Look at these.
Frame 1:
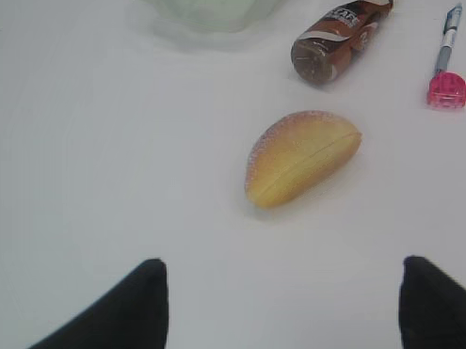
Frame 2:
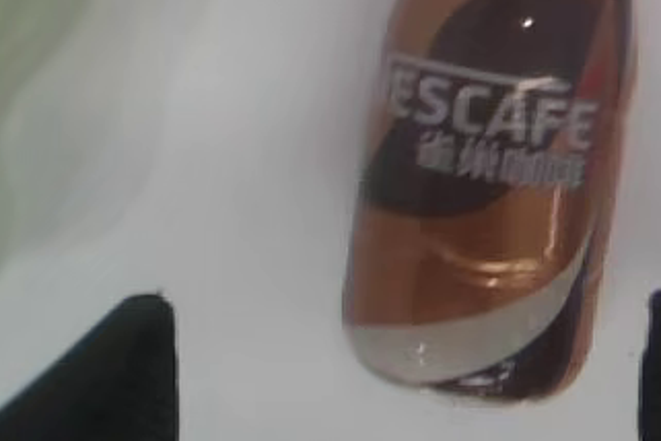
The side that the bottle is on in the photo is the right.
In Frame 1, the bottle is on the right.
